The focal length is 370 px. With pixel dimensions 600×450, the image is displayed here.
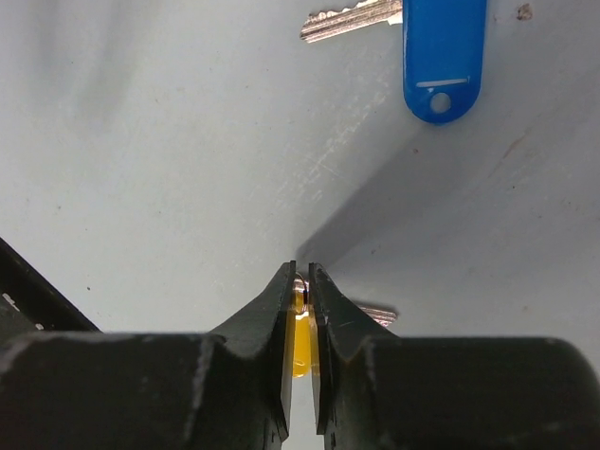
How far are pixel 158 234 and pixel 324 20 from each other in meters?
0.120

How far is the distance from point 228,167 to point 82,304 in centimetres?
14.3

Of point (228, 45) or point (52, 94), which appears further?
point (52, 94)

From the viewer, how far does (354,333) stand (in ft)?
0.254

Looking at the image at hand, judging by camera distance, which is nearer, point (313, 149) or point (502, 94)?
point (502, 94)

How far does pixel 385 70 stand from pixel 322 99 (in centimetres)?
2.3

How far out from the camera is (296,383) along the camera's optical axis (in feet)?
0.602

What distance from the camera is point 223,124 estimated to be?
0.473ft

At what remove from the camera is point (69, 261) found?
0.211 metres

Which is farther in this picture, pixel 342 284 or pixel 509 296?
pixel 342 284

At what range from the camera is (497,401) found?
3.0cm

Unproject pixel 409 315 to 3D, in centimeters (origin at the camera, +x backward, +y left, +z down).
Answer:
(-14.7, -4.4, 3.6)

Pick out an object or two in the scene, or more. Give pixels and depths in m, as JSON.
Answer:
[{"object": "yellow key", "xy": [300, 346], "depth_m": 0.153}]

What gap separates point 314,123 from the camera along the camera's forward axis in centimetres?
13.2

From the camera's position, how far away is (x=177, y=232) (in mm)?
174

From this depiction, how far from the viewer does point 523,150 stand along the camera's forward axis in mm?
112

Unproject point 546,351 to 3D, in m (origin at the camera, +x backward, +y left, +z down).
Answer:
(-0.033, -0.022, 0.012)

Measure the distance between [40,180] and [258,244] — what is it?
0.417 feet
